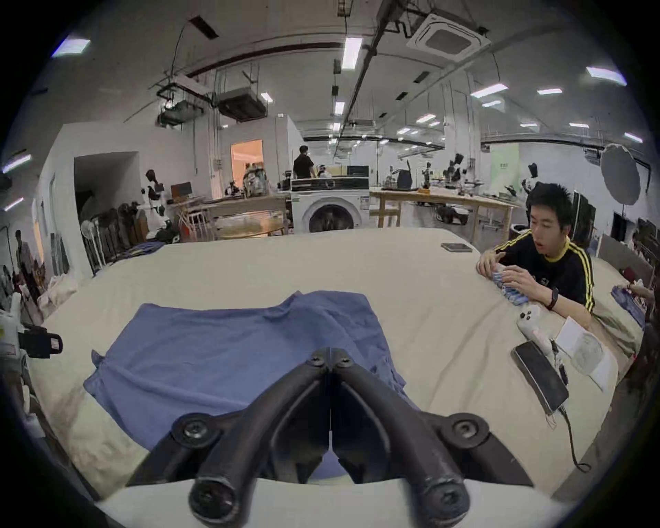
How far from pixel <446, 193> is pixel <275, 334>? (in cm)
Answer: ~186.8 cm
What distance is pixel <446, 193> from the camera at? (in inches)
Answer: ~60.7 in
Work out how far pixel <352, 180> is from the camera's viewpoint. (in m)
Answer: ~1.351 m
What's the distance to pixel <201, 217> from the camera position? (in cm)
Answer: ~389.0 cm
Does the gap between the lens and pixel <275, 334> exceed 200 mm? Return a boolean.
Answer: True
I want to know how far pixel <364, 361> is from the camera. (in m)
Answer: ~0.274 m
